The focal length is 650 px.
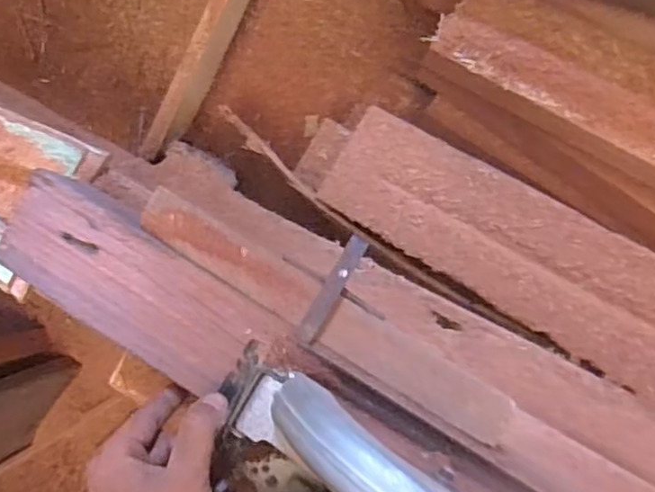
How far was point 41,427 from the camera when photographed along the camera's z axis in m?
1.032

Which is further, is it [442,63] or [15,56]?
[15,56]

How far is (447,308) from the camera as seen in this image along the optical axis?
630mm

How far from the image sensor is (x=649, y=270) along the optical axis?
61.7 cm

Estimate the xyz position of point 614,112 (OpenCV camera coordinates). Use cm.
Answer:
(26.8, -12.7, 64.3)

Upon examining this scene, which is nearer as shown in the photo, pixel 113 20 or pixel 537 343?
pixel 537 343

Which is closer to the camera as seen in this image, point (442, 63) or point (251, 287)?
point (251, 287)

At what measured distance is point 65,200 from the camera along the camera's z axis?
440 millimetres

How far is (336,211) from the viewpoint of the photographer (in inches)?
25.86

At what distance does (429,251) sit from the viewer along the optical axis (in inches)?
24.78

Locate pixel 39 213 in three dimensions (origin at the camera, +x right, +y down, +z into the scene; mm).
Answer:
(-204, -23, 443)

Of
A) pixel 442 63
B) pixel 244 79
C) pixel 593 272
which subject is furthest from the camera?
pixel 244 79

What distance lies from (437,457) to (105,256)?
0.830 feet

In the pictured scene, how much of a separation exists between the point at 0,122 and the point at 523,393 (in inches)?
19.81

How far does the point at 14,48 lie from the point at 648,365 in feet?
3.672

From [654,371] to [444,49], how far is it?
0.350 meters

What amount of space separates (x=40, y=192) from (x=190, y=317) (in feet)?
0.459

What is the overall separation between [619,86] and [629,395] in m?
0.284

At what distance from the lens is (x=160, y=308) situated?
437mm

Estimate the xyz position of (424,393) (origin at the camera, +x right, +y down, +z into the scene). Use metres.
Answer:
(0.060, 0.093, 0.432)

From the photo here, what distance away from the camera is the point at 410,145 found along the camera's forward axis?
2.121 ft

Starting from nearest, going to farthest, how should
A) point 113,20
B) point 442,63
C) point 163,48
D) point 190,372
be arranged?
point 190,372, point 442,63, point 163,48, point 113,20

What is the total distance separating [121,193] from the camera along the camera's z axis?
54.0 centimetres
